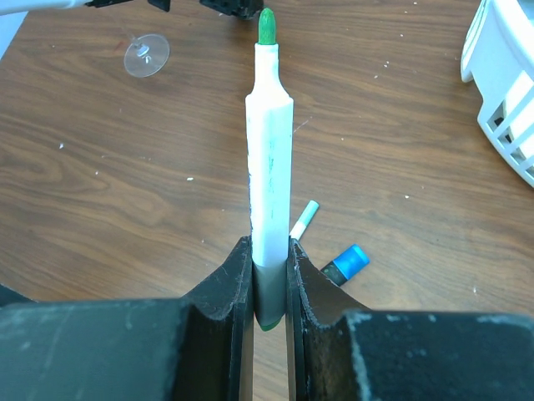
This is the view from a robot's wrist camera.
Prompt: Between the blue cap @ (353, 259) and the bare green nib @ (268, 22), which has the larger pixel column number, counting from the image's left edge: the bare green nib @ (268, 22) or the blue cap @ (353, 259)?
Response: the blue cap

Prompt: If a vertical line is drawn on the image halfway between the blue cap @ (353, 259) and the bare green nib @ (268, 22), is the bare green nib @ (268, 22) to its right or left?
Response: left

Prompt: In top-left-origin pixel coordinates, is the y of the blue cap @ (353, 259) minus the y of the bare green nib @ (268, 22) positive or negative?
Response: positive

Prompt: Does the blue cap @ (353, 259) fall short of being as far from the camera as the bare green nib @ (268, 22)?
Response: no

